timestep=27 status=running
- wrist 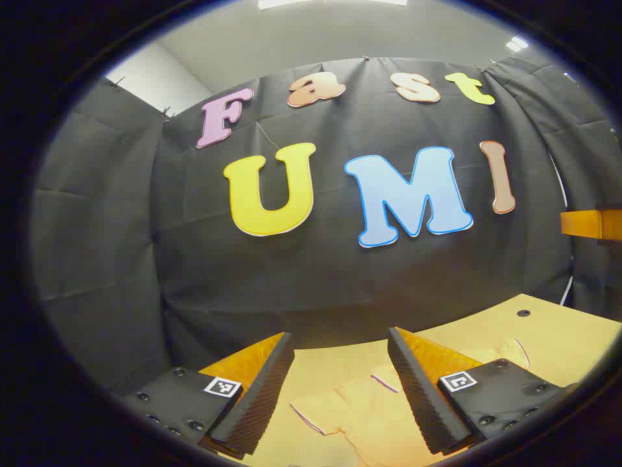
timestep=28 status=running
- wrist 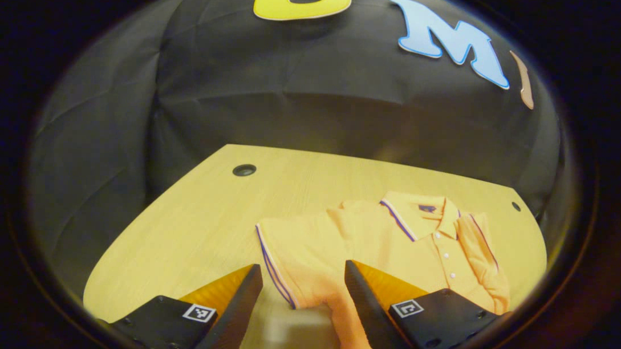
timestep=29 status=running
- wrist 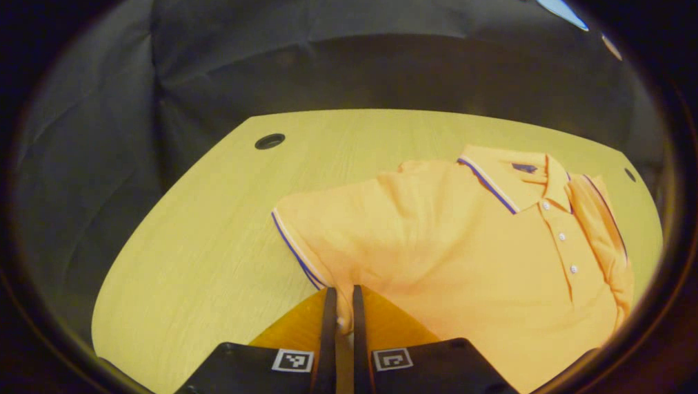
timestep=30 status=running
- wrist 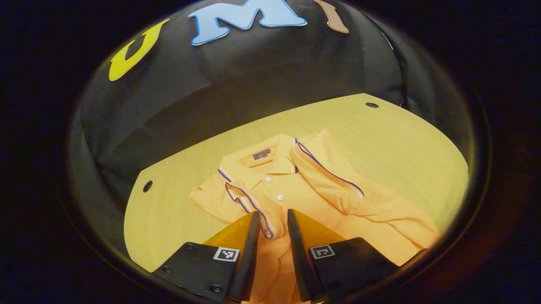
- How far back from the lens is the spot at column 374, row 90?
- 52.6 cm
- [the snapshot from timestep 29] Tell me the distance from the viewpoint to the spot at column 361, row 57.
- 35.4 cm
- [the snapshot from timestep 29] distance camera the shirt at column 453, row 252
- 16.4 cm
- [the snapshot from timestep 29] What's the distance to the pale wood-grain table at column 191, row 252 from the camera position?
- 18.4 cm
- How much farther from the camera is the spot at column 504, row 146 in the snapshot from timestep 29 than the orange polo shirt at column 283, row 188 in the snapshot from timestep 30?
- 8.0 cm
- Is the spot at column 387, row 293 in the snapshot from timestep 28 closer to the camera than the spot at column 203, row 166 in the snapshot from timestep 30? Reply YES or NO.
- YES
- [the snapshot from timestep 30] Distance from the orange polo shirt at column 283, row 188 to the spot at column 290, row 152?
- 8.4 cm
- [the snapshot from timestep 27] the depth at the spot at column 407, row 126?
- 67.2 cm
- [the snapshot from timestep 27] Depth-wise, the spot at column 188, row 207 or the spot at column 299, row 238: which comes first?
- the spot at column 299, row 238
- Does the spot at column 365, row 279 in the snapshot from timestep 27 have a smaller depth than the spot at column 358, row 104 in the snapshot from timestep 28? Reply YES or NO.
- NO
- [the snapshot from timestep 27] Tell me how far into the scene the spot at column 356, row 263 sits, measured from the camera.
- 64.7 cm
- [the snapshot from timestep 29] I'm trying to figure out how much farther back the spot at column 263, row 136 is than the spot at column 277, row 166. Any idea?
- 9.2 cm
